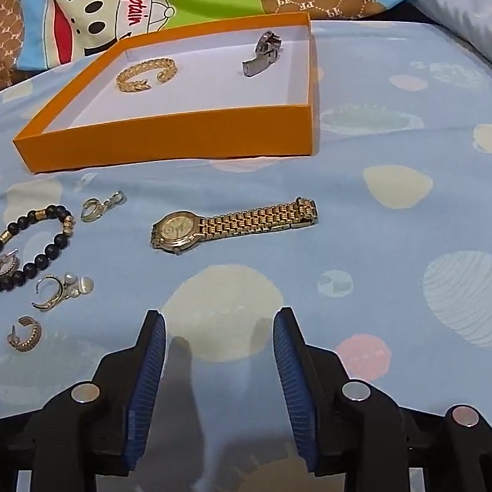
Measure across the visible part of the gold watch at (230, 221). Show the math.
Physical size ≈ 8.0 cm
Edges: (150, 238), (314, 204)
Size in pixels = √((314 - 150)² + (238 - 204)²) = 167 px
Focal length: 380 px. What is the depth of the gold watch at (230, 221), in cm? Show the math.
Depth = focal length · physical size / size in pixels = 380 · 8.0 / 167 = 18.2 cm
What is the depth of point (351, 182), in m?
0.18
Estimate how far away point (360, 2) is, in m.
0.36
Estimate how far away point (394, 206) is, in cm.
16.3
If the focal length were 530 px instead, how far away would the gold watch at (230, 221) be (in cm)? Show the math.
Depth = focal length · physical size / size in pixels = 530 · 8.0 / 167 = 25.4 cm
